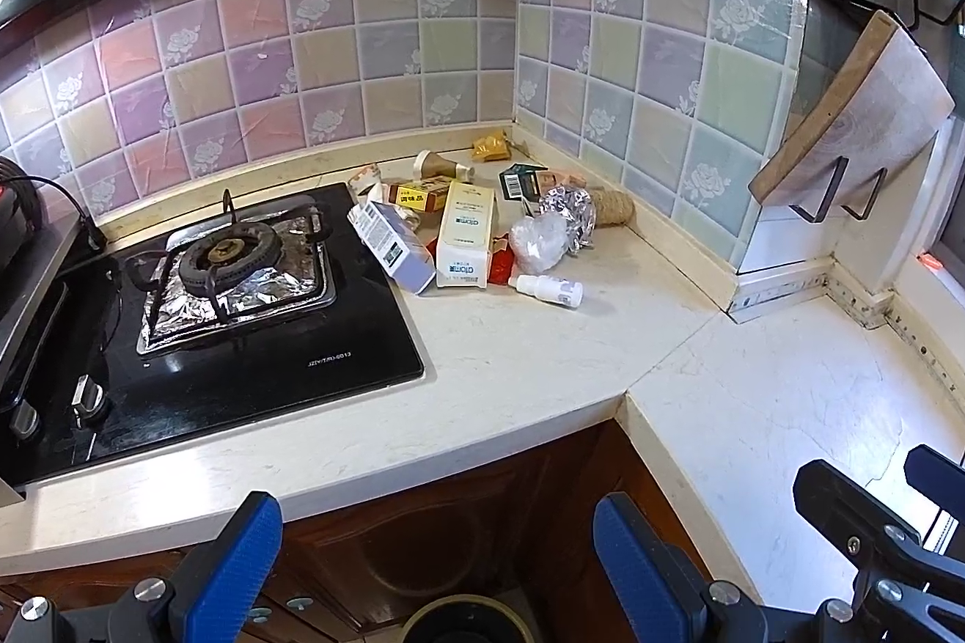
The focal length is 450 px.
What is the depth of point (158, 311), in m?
0.420
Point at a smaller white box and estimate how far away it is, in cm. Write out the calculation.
Pixel: (392, 240)
Endpoints: (375, 257), (412, 231)
Apparent size = √((412 − 375)² + (257 − 231)²) = 45 px
Real size ≈ 4.3 cm
Depth = focal length × real size ÷ apparent size = 450 × 4.3 ÷ 45 = 43.0 cm
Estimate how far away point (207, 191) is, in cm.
60.2
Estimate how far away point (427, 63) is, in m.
0.581
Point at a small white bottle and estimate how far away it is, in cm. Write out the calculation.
Pixel: (548, 289)
Endpoints: (509, 282), (582, 297)
Apparent size = √((582 − 509)² + (297 − 282)²) = 75 px
Real size ≈ 7.1 cm
Depth = focal length × real size ÷ apparent size = 450 × 7.1 ÷ 75 = 42.6 cm
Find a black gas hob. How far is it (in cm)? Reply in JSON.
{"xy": [259, 330], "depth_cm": 39.6}
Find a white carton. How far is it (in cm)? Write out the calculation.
Pixel: (468, 234)
Endpoints: (438, 232), (491, 239)
Apparent size = √((491 − 438)² + (239 − 232)²) = 53 px
Real size ≈ 5.2 cm
Depth = focal length × real size ÷ apparent size = 450 × 5.2 ÷ 53 = 44.2 cm
